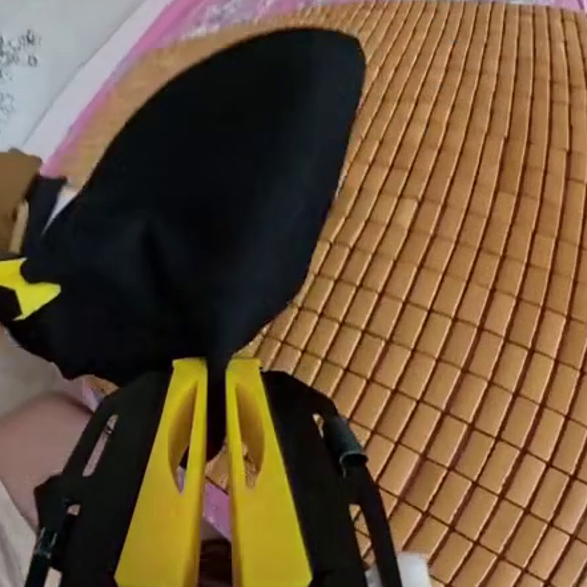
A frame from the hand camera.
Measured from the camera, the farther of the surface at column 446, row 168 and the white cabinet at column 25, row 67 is the white cabinet at column 25, row 67.
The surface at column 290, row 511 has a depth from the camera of 65 mm.
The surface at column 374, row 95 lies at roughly 529 mm from the camera.
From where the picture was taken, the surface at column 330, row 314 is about 396 mm away.
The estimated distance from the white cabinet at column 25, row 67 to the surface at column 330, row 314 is 1152 mm.
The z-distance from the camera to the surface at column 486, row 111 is 450 mm.
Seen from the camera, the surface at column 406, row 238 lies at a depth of 404 mm.
